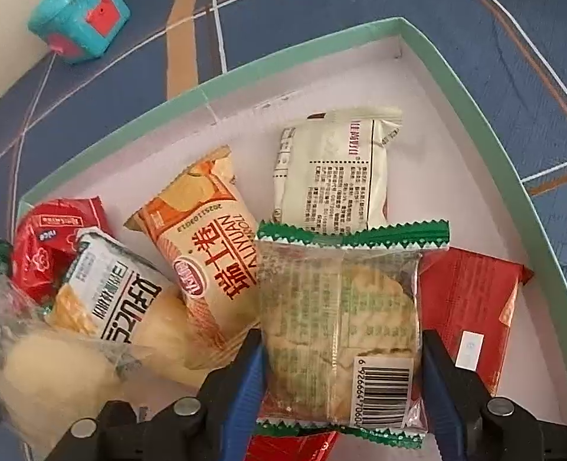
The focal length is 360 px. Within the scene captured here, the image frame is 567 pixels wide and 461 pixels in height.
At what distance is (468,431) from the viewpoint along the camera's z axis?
0.209 ft

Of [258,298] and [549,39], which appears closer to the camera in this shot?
[258,298]

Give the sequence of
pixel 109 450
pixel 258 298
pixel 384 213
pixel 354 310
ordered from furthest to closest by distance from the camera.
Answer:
pixel 384 213, pixel 258 298, pixel 354 310, pixel 109 450

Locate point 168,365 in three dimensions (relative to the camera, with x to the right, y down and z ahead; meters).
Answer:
(-0.050, 0.056, 0.140)

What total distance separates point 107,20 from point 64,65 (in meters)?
0.088

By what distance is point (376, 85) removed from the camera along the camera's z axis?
19.1 centimetres

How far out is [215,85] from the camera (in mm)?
195

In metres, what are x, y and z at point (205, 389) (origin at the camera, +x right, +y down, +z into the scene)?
(-0.022, 0.042, 0.088)

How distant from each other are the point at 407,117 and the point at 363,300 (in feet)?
0.381

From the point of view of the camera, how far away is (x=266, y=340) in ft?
0.377

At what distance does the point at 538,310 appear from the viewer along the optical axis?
0.122 meters

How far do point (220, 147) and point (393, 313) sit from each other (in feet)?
0.426

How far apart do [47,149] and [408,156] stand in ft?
1.004

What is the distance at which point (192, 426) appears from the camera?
73 millimetres

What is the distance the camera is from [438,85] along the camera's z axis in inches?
6.46

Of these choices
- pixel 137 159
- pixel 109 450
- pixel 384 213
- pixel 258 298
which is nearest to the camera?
pixel 109 450

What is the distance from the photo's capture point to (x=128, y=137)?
0.696 ft

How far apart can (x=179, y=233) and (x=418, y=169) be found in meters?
0.115

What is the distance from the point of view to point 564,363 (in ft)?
0.347

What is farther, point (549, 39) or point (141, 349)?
point (549, 39)

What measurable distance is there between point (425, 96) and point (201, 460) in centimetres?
19.4

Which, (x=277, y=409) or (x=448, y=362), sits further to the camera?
(x=277, y=409)

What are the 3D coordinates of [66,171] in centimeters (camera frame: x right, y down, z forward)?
(-15.3, -4.1, 21.9)
